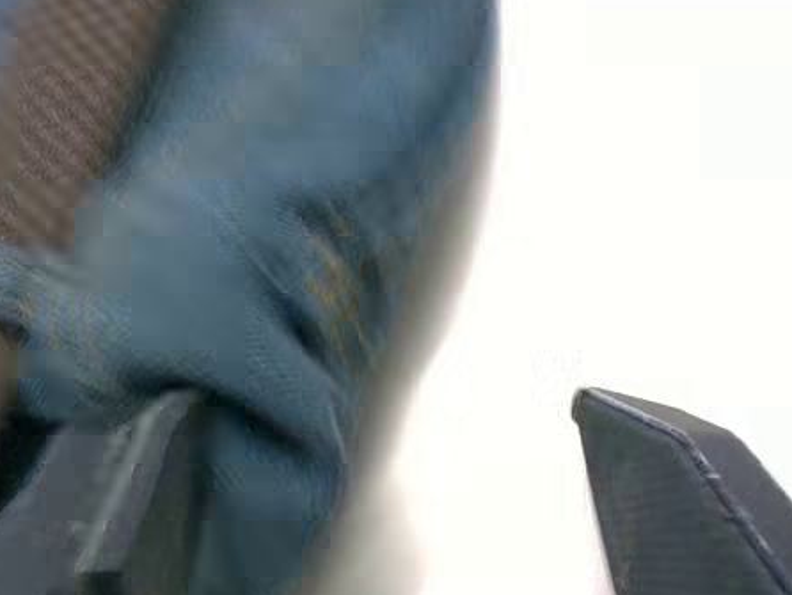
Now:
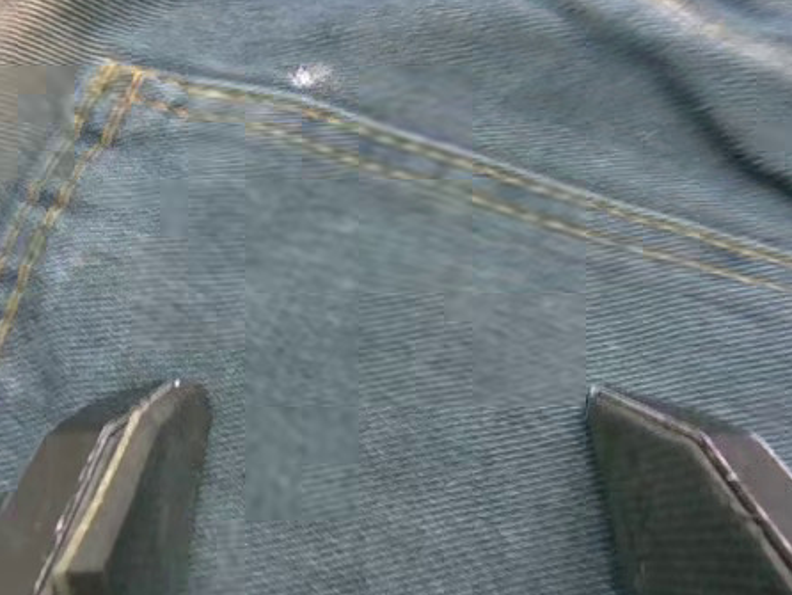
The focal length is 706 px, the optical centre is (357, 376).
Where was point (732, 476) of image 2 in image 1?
on the gripper
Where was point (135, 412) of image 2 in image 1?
on the gripper
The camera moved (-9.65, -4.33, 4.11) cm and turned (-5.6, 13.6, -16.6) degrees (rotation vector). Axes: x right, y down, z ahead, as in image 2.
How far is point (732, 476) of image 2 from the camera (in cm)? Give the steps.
Match in image 1: it moves with the camera, so can't triangulate
Depth by eye ≈ 7.0 cm
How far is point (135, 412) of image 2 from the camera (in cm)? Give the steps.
Match in image 1: it moves with the camera, so can't triangulate
Depth by eye ≈ 8.2 cm
